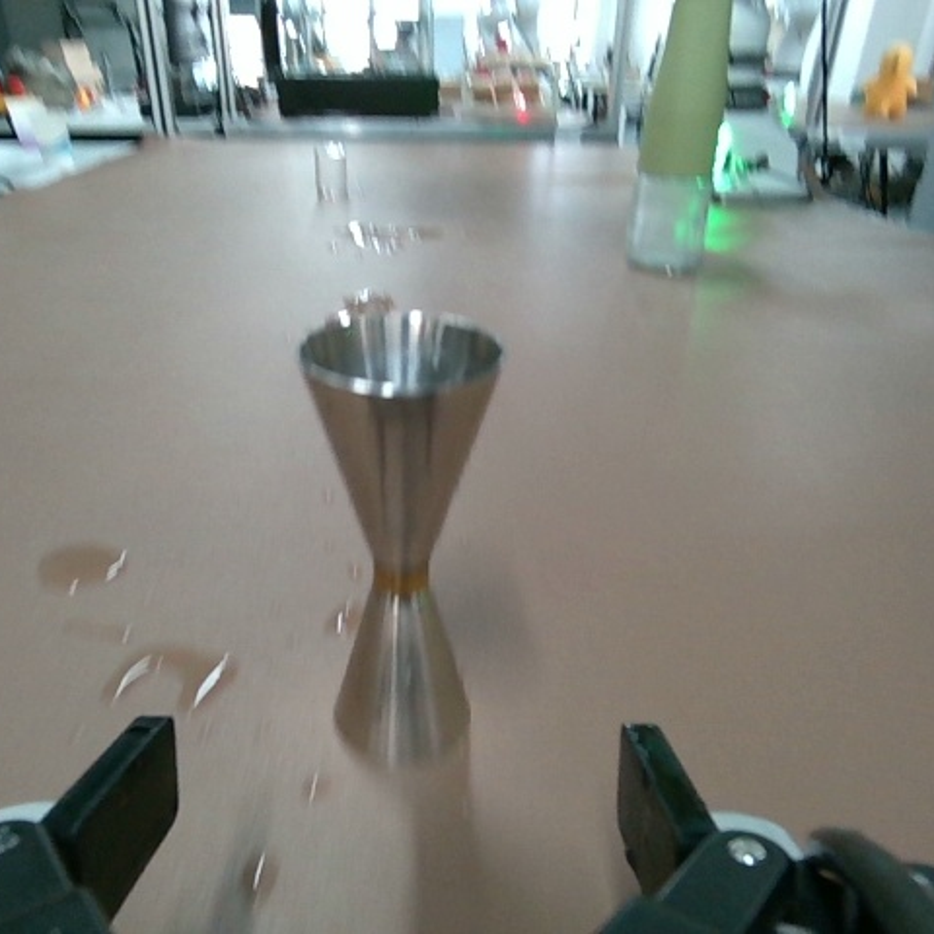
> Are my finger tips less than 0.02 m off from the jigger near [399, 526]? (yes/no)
No
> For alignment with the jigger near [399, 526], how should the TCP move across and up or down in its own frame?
Left: 0.001 m, then up: 0.048 m
